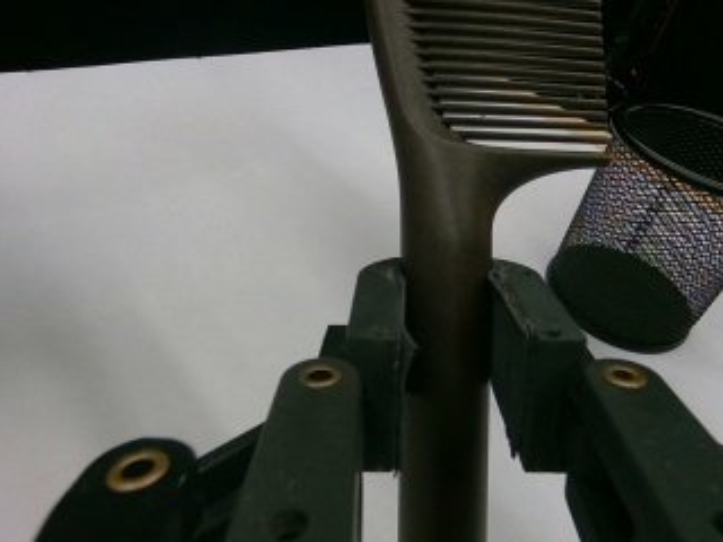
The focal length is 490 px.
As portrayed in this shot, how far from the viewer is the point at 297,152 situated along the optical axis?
13.71 inches

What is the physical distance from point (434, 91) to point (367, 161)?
10.63 inches

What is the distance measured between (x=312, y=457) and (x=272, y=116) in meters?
0.365

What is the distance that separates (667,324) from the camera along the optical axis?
0.755 ft

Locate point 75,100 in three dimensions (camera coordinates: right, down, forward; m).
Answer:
(-0.200, -0.120, 0.361)

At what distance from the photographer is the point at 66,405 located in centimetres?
19.2

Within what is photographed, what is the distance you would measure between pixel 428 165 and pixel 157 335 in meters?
0.175

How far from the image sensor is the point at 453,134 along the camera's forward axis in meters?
0.084

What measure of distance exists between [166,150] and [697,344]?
340 mm

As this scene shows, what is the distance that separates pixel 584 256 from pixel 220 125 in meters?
0.265

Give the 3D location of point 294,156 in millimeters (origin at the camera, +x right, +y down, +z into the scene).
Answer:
(-45, -78, 343)

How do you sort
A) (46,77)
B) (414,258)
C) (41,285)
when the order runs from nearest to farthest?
(414,258), (41,285), (46,77)

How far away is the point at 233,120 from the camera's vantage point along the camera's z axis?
1.214 feet

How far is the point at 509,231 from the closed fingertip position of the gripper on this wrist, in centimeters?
21.5

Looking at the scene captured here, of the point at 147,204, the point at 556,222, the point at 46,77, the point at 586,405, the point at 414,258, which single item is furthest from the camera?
the point at 46,77

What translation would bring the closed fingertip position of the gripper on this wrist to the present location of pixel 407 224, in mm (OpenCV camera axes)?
(-10, -14, -26)

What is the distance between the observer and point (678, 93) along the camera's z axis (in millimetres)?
1544

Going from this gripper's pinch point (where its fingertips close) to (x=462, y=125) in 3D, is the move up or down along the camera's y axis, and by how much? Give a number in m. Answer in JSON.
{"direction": "up", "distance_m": 0.032}

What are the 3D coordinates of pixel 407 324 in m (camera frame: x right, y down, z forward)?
(0.008, 0.009, 0.086)

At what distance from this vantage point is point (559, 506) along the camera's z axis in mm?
180

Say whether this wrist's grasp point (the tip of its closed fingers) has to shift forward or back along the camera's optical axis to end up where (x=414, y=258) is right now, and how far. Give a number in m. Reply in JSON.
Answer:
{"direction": "back", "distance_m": 0.028}

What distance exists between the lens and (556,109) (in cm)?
8.6

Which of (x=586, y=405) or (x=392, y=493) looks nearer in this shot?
(x=586, y=405)

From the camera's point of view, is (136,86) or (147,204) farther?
(136,86)

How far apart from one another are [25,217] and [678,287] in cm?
32.4

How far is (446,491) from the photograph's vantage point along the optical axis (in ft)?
0.273

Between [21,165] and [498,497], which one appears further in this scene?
[21,165]
